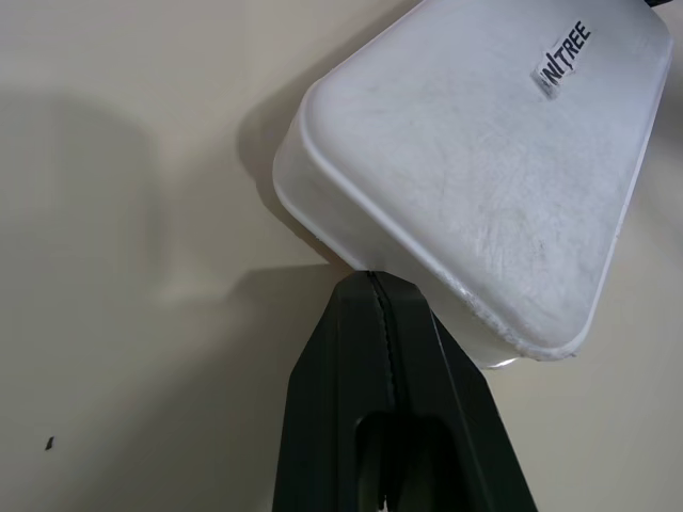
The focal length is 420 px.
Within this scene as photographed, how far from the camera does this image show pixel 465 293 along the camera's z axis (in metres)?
0.084

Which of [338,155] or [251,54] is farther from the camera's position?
[251,54]

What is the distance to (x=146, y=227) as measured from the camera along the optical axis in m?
0.091

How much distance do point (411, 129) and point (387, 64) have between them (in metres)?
0.018

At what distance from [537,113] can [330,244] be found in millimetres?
66

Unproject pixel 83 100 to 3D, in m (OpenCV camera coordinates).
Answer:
(-0.058, -0.036, 0.095)

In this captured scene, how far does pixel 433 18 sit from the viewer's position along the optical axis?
0.351 feet

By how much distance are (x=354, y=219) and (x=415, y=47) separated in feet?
0.156

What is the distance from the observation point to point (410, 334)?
0.067m

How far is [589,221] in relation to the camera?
0.335ft

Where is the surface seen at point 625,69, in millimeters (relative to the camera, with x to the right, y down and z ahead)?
(99, -65, 140)

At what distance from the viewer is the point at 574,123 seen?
0.114 meters

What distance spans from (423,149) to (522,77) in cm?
4.8

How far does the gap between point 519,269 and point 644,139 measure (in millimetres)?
85

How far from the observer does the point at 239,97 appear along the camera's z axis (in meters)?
0.111

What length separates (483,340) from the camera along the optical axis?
0.304 feet

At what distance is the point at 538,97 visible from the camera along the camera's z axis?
11.1cm

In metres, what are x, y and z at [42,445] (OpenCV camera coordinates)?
(-0.053, 0.034, 0.074)

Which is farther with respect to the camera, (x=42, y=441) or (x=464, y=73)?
(x=464, y=73)

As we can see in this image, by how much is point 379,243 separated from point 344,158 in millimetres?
19
